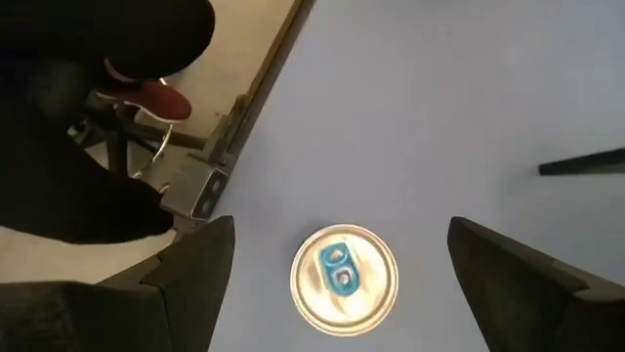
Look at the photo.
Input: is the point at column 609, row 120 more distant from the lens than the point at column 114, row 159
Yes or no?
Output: no
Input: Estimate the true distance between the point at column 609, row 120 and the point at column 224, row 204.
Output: The distance is about 15 inches.
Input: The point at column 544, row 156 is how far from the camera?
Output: About 12 inches.
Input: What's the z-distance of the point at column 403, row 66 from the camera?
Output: Estimated at 12 inches.
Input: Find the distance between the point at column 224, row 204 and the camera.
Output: 11 inches.
